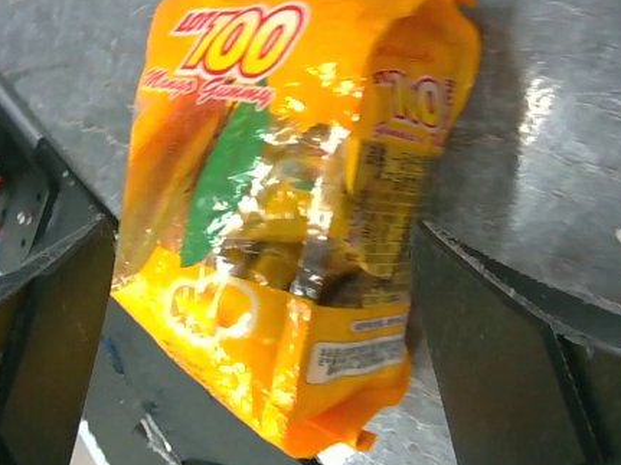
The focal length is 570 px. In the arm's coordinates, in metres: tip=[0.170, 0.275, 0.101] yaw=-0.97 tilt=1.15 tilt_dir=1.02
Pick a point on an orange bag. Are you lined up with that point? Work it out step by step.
Orange bag: pixel (298, 105)
Spot straight below the gripper: (304, 234)
Error right in the picture ≈ 0.000 m
Error up in the picture ≈ 0.037 m
Picture right, in the arm's axes = (cos(yaw), sin(yaw)) = (cos(-0.97), sin(-0.97)) = (0.565, -0.825)
Picture up, in the arm's axes = (-sin(yaw), cos(yaw)) = (0.825, 0.565)
Move = error right · picture right + error up · picture up = 0.000 · (0.565, -0.825) + 0.037 · (0.825, 0.565) = (0.031, 0.021) m
Goal = tip + move = (0.170, 0.275) + (0.031, 0.021) = (0.201, 0.296) m
Distance to move = √(0.031² + 0.021²) = 0.037 m
Lined up (within 0.02 m)? 0.037 ≥ 0.02, so no
